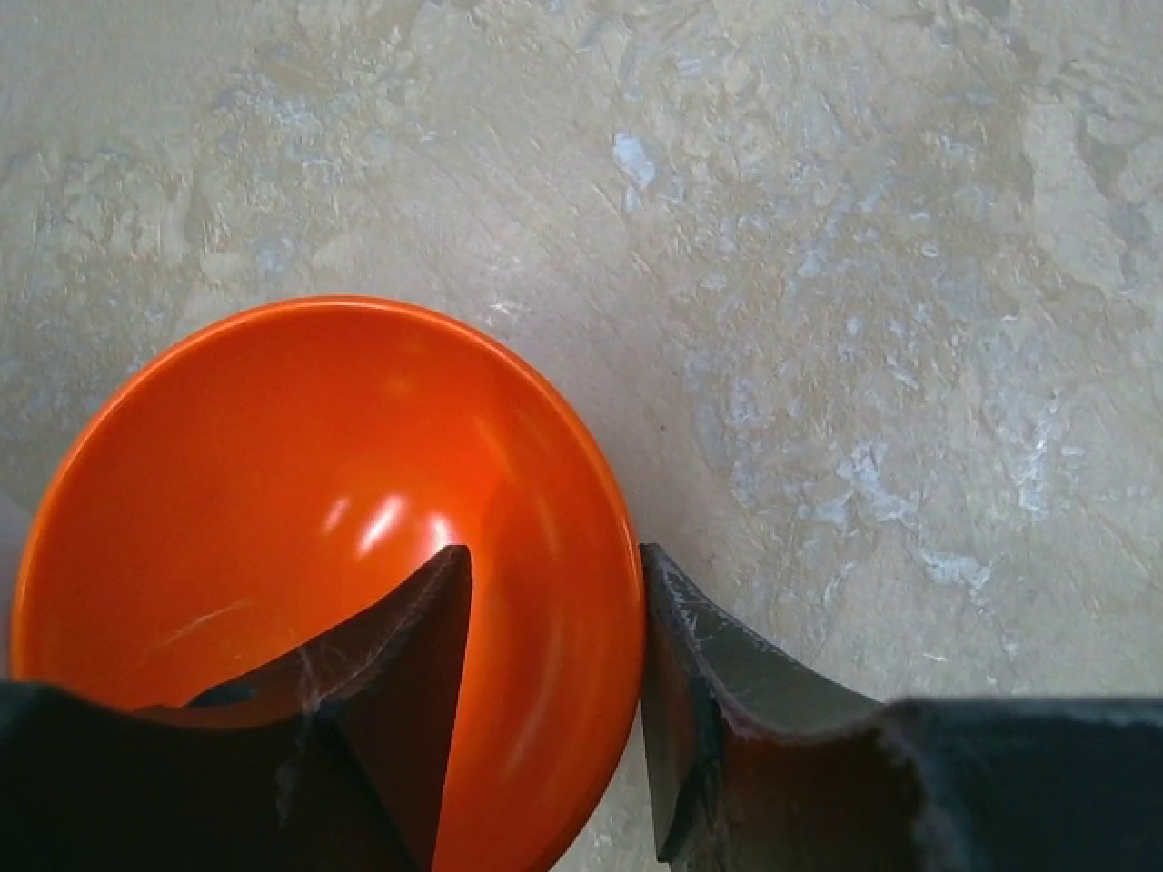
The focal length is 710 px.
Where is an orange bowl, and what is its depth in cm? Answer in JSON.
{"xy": [297, 455], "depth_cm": 14.6}
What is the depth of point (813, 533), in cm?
16.6
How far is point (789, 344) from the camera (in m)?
0.17
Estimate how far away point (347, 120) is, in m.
0.19
